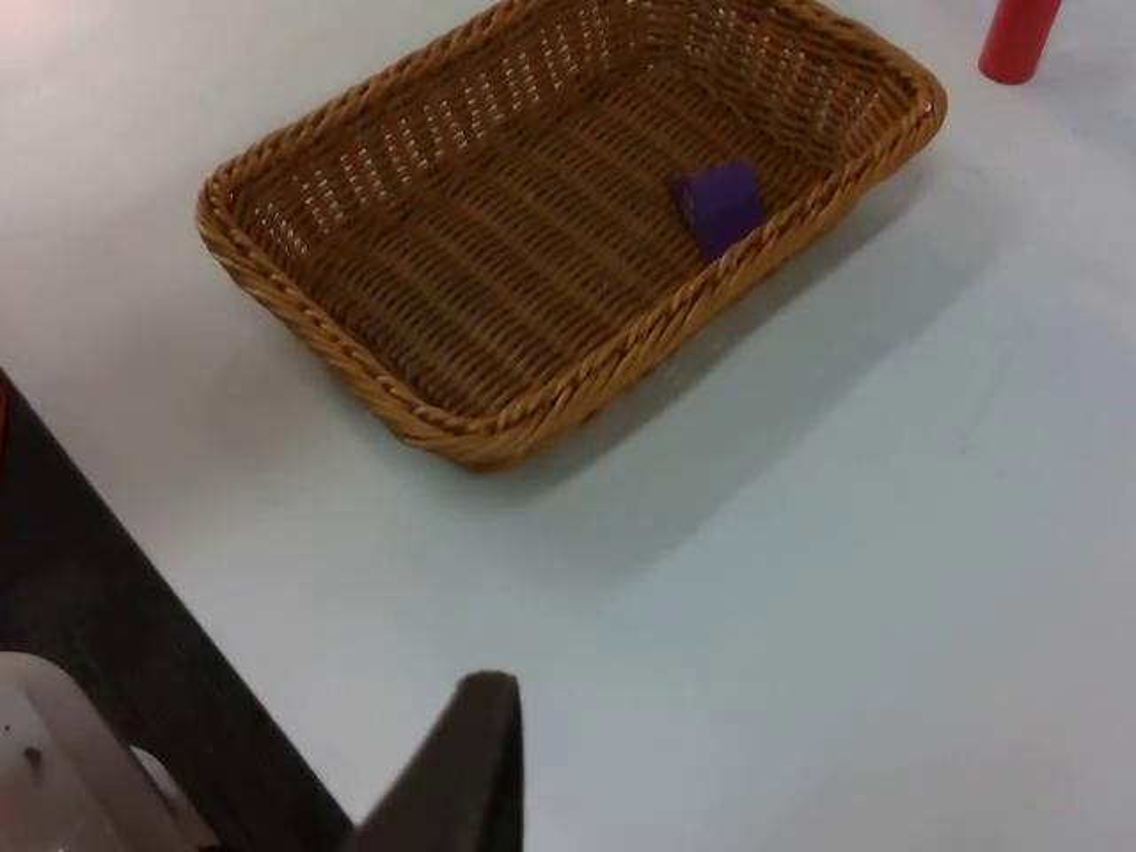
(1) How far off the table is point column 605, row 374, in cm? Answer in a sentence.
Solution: Relative to the table, the height of point column 605, row 374 is 5.6 centimeters.
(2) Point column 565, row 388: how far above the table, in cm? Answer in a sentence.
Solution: Relative to the table, the height of point column 565, row 388 is 5.8 centimeters.
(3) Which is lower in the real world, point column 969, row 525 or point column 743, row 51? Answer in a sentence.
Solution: The one that's lower is point column 969, row 525.
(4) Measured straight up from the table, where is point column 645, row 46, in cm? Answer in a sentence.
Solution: Point column 645, row 46 is 1.5 centimeters above the table.
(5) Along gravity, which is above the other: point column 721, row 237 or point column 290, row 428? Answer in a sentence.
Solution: Of point column 721, row 237 and point column 290, row 428, point column 721, row 237 is higher.
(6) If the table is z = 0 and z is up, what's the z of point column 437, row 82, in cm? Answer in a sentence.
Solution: Relative to the table, the height of point column 437, row 82 is 5.0 centimeters.
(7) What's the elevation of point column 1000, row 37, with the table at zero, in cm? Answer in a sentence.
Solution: Point column 1000, row 37 is 2.2 centimeters above the table.
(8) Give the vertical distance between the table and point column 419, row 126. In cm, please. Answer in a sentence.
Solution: Measured up from the table, point column 419, row 126 is at 3.6 centimeters.
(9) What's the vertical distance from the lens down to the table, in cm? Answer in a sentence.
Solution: The camera is 37.1 centimeters above the table.
